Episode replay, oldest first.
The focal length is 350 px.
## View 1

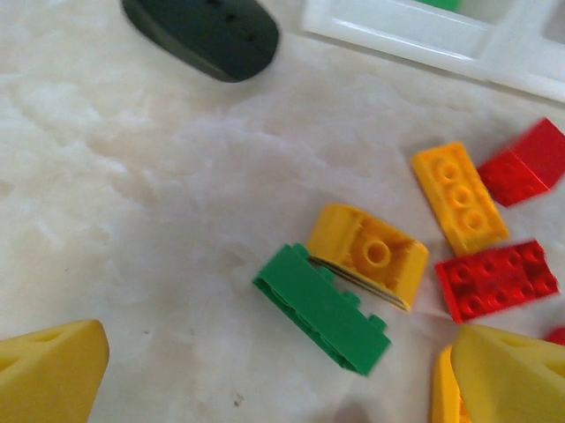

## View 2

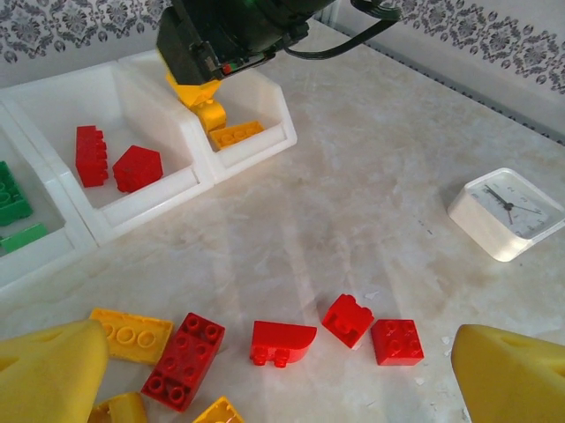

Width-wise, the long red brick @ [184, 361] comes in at 35 mm.
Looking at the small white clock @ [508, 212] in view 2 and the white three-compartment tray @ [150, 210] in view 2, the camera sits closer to the white three-compartment tray.
